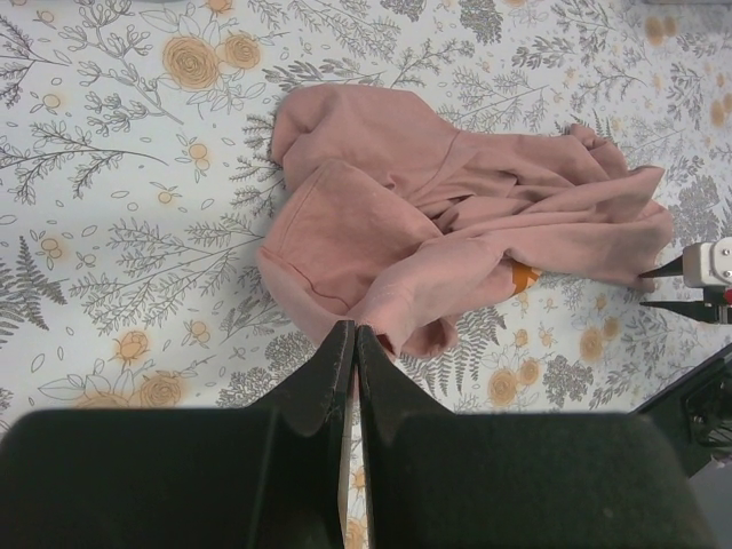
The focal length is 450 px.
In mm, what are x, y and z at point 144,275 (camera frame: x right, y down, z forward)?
(-149, -2, 314)

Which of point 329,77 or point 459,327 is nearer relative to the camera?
point 329,77

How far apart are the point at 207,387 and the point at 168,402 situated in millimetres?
28

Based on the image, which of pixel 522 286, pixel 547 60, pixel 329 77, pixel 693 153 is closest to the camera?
pixel 329 77

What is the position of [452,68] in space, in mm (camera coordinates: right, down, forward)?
(94, -207, 439)

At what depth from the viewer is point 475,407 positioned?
0.449 meters

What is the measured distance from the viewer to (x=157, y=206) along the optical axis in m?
0.318

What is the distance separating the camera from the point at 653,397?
0.592 metres

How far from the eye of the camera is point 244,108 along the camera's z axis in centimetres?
34.7

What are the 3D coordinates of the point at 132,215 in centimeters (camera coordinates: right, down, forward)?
(-15.7, -4.4, 31.0)

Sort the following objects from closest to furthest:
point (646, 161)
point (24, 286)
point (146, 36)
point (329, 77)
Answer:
point (24, 286), point (146, 36), point (329, 77), point (646, 161)

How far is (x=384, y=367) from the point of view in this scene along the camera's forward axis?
0.102m

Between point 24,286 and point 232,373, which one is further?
point 232,373

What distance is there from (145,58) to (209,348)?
0.697 ft

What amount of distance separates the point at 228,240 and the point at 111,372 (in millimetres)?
122

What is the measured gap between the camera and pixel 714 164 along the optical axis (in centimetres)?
66.4

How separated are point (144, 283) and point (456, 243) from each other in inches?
9.23

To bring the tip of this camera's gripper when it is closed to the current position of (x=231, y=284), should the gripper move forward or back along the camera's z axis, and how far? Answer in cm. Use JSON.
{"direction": "forward", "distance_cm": 19.2}

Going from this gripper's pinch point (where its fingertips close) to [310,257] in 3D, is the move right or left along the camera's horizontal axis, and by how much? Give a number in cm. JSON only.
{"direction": "left", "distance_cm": 3.5}

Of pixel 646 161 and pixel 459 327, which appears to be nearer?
pixel 459 327

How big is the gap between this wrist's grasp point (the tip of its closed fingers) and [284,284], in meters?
0.167

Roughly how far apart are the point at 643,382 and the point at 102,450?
2.242 ft

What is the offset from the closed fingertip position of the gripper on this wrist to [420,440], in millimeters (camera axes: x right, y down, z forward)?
(6, -6, -117)

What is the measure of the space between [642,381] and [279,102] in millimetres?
557

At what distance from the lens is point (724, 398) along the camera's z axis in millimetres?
645

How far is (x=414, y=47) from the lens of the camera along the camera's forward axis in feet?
1.374

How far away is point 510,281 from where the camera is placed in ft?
1.366
